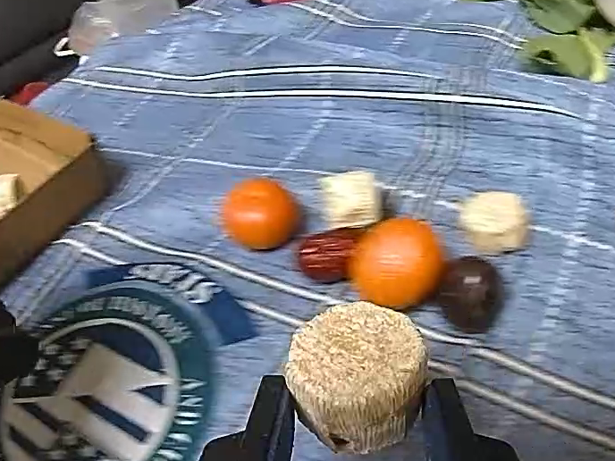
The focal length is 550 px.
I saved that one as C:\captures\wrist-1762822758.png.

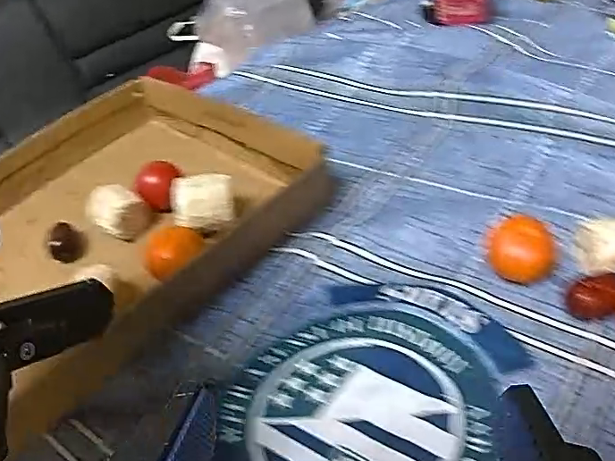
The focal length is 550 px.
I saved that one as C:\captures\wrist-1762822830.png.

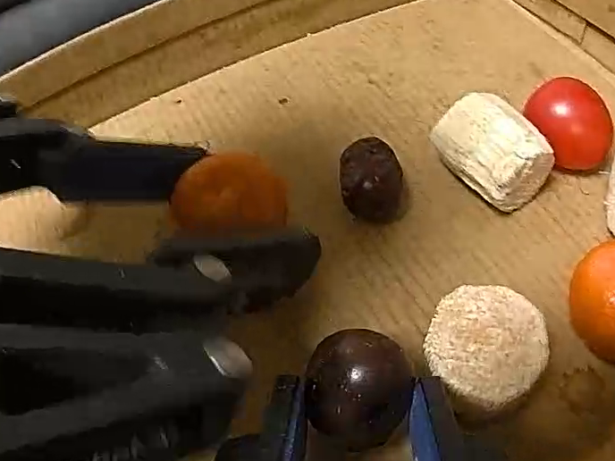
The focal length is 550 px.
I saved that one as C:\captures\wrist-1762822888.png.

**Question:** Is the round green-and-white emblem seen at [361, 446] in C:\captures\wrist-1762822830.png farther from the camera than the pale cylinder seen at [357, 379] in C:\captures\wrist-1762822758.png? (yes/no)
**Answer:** yes

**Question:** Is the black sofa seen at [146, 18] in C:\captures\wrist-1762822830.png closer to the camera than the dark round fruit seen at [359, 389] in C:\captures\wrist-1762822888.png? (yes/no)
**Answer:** no

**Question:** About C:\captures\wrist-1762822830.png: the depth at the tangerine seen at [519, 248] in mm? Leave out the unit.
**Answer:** 242

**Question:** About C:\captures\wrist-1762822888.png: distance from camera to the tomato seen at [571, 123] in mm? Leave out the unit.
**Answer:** 159

